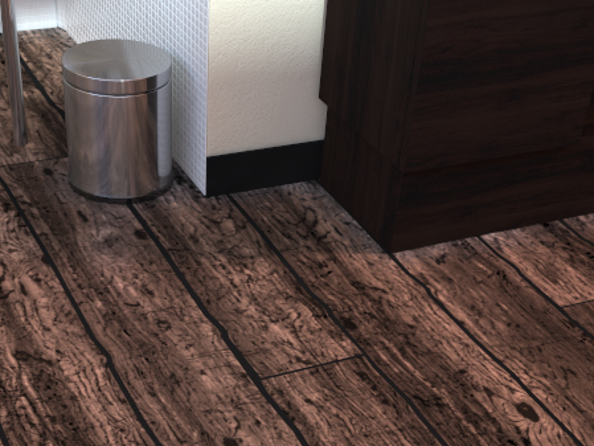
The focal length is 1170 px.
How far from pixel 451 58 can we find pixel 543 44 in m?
0.20

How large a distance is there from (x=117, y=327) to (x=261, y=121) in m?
0.61

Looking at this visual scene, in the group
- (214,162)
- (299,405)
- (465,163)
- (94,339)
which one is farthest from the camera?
(214,162)

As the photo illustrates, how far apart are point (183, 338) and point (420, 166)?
56cm

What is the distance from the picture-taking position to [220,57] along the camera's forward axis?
2362 millimetres

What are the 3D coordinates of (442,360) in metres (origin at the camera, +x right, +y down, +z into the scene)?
(0.26, 0.24, 2.07)

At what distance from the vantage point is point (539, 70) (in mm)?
2229

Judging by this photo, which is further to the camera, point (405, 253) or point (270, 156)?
point (270, 156)

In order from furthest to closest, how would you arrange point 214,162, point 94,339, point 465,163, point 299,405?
point 214,162 > point 465,163 > point 94,339 > point 299,405

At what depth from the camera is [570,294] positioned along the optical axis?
7.48 feet

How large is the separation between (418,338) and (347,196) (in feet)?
1.55

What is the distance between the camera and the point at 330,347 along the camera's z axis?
2081 mm

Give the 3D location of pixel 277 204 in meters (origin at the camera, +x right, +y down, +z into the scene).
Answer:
(-0.04, -0.04, 2.52)

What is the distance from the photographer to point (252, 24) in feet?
7.72

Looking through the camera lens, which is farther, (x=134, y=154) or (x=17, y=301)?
(x=134, y=154)

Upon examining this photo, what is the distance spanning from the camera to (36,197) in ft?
8.12

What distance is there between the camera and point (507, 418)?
1936 millimetres

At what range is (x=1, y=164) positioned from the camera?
8.50 feet

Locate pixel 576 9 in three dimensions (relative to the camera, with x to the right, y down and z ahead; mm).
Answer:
(514, -390, 2186)

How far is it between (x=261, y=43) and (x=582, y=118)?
658 millimetres

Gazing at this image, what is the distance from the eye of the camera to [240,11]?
233 centimetres

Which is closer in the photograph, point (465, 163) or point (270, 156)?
point (465, 163)

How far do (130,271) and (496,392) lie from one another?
74 cm
